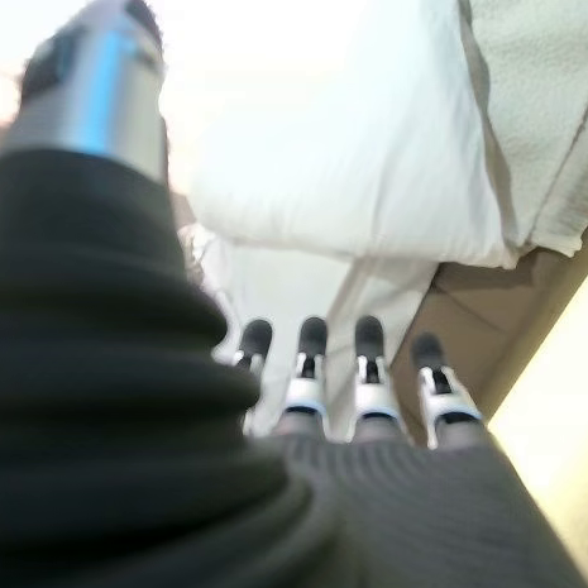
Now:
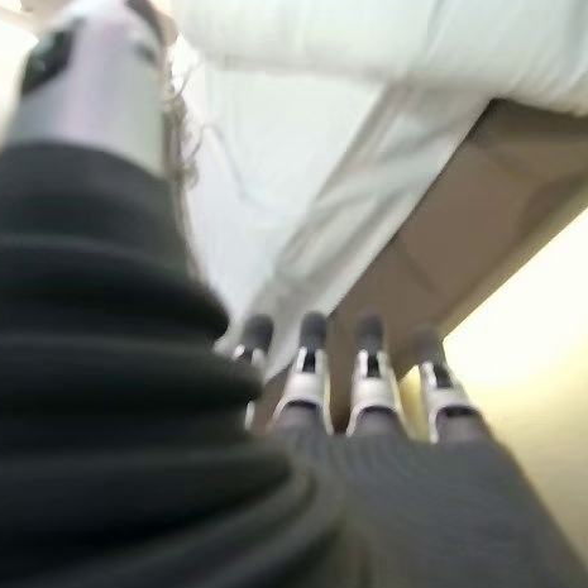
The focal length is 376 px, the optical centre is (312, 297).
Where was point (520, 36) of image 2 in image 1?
[441, 225]
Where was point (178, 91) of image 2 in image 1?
[198, 260]
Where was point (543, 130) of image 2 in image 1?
[486, 280]
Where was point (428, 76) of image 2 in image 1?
[381, 254]
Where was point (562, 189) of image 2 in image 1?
[513, 324]
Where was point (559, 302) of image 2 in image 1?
[553, 423]
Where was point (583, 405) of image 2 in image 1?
out of view
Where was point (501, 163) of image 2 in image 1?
[460, 307]
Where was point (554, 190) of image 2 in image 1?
[507, 326]
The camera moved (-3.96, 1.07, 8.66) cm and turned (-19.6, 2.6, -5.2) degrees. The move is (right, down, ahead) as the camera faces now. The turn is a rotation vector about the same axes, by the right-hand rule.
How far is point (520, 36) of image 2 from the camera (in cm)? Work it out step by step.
Same point in image 1: (441, 225)
Lens distortion: small
Without the rotation = (441, 225) rotated by (19.6, -2.6, 5.2) degrees = (451, 92)
Shift in x = 451 - 520 = -69 px
Pixels from centre = 451 - 312 = 139 px
Depth = (focal length · move right - pixels from centre · move ahead) / shift = (376 · (-3.96) - 139 · 8.66) / (-69) = (-1488.96 - 1203.74) / (-69) = -2692.7 / (-69) = 39.0 cm
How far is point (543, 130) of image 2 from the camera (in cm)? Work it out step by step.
Same point in image 1: (486, 280)
Lens distortion: small
Without the rotation = (486, 280) rotated by (19.6, -2.6, 5.2) degrees = (484, 162)
Shift in x = 484 - 543 = -59 px
Pixels from centre = 484 - 312 = 172 px
Depth = (focal length · move right - pixels from centre · move ahead) / shift = (376 · (-3.96) - 172 · 8.66) / (-59) = (-1488.96 - 1489.52) / (-59) = -2978.48 / (-59) = 50.5 cm
